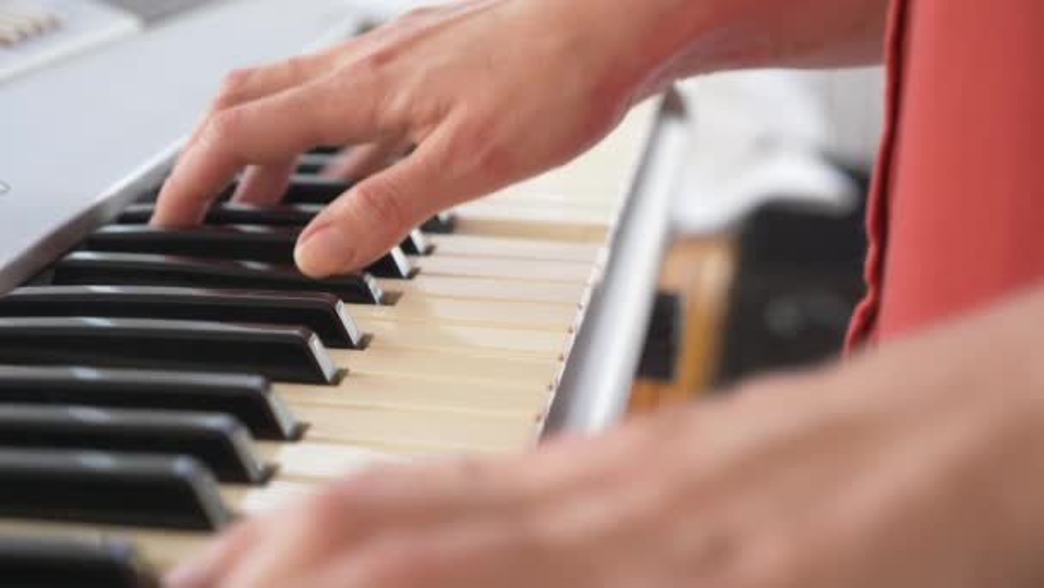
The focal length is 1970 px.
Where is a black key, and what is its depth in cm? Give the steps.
Position in the image: (206, 275)
Edge pixels: (55, 265), (382, 293)
Apparent size = sqrt((382 - 55)**2 + (293 - 265)**2) = 328 px
Physical size ~ 8.3 cm
Distance from the camera = focal length * physical size / apparent size = 1970 * 8.3 / 328 = 49.9 cm
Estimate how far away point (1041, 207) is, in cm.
42.3
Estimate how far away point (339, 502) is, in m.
0.351
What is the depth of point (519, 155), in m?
0.522
